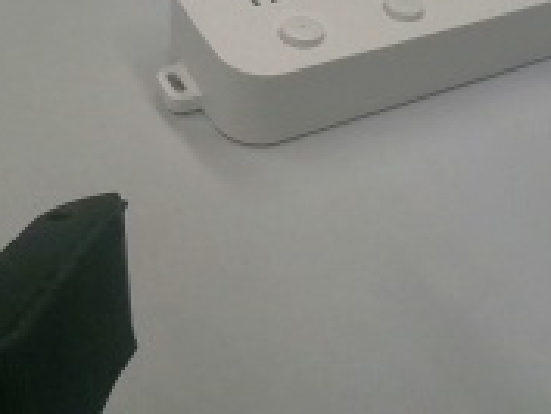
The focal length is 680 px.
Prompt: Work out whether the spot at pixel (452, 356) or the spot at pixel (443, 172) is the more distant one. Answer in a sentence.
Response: The more distant is the spot at pixel (443, 172).

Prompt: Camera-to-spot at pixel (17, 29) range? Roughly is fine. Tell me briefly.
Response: 26 centimetres, roughly.

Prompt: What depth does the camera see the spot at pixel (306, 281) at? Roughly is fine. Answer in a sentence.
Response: The depth is 20 centimetres.

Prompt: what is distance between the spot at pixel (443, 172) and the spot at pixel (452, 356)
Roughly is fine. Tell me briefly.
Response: Around 7 centimetres.

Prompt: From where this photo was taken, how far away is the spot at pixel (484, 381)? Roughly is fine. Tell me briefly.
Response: Around 18 centimetres.

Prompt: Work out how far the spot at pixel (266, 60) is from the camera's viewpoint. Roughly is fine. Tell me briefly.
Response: Approximately 21 centimetres.

